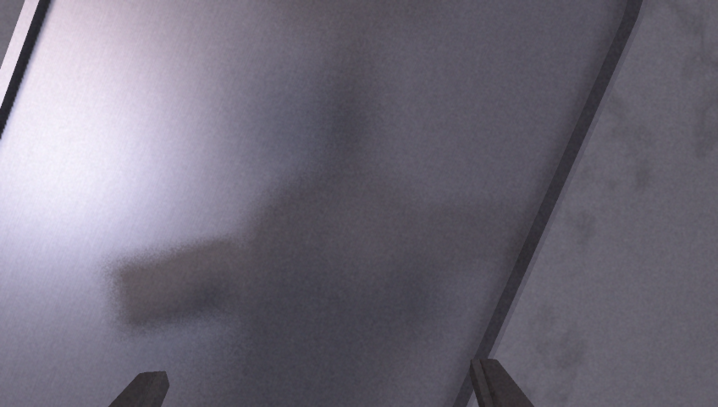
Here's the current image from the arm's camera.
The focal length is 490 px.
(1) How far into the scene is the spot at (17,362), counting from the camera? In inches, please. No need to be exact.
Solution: 7 in.
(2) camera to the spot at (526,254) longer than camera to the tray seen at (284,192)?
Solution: Yep.
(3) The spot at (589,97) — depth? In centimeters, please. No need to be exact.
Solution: 24 cm.
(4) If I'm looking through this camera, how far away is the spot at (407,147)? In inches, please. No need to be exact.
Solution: 8 in.
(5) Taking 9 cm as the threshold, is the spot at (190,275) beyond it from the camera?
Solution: Yep.
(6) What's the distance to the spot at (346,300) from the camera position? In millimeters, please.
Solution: 214 mm.
